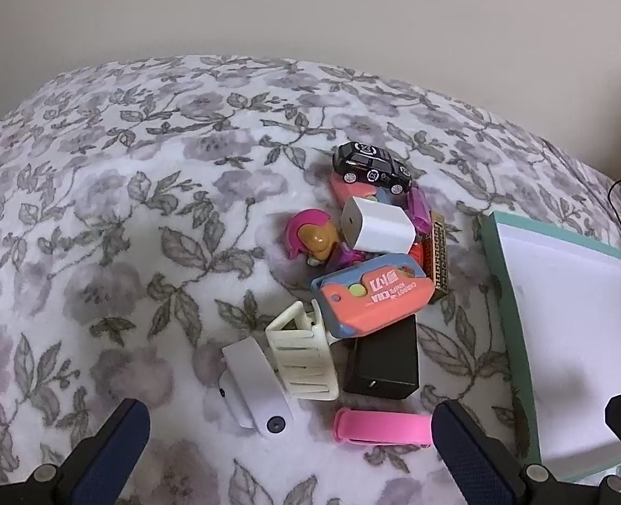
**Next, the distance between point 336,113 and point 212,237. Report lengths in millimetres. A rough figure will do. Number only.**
237

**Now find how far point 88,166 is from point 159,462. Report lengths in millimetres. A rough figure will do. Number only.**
323

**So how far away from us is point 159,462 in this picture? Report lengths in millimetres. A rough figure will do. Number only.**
156

